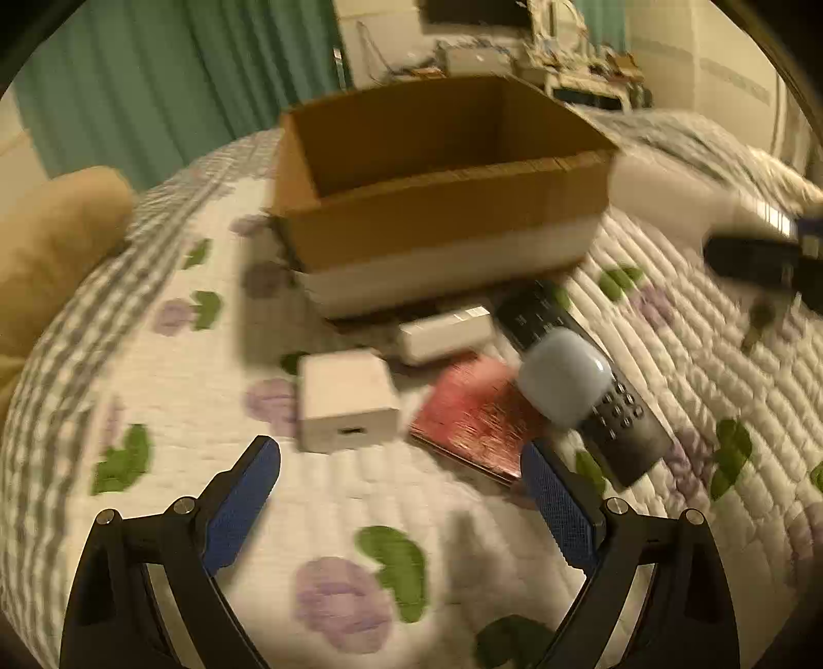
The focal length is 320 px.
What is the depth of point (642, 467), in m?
0.130
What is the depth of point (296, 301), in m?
0.233
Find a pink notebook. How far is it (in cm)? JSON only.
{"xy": [476, 417], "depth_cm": 16.6}
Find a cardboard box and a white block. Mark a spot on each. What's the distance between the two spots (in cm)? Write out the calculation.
Cardboard box: pixel (410, 191), depth ≈ 13.3 cm
White block: pixel (350, 403), depth ≈ 15.5 cm
Gap across the image ≈ 10.3 cm
Depth gap = 15.5 − 13.3 = 2.2 cm
Total distance = √(gap across the image² + depth gap²) = √(10.3² + 2.2²) = 10.5 cm
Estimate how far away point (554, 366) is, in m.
0.152
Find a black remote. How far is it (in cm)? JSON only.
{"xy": [621, 430], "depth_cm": 14.5}
